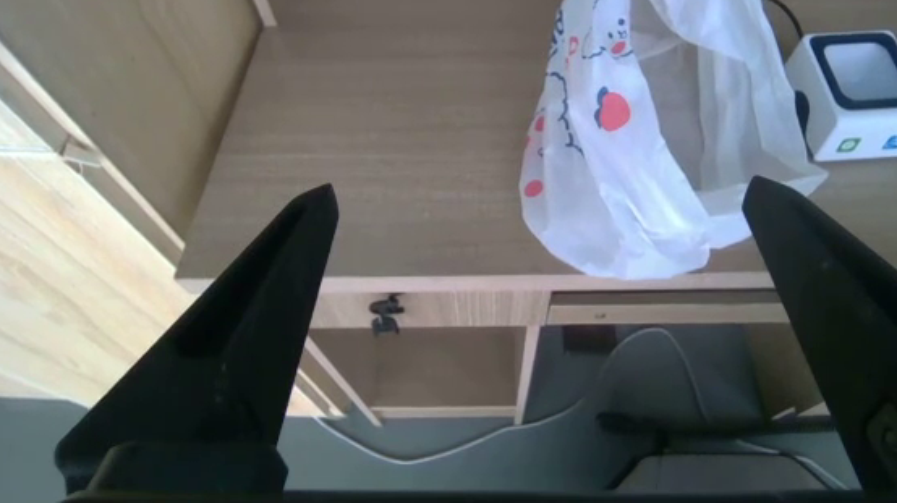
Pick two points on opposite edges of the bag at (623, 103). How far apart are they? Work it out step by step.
Actual size ≈ 23.8 cm
Endpoints: (529, 138), (778, 48)
Size in pixels = √((778 − 529)² + (138 − 48)²) = 265 px
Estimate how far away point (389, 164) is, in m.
0.52
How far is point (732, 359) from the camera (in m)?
1.14
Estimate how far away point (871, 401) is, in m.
0.09
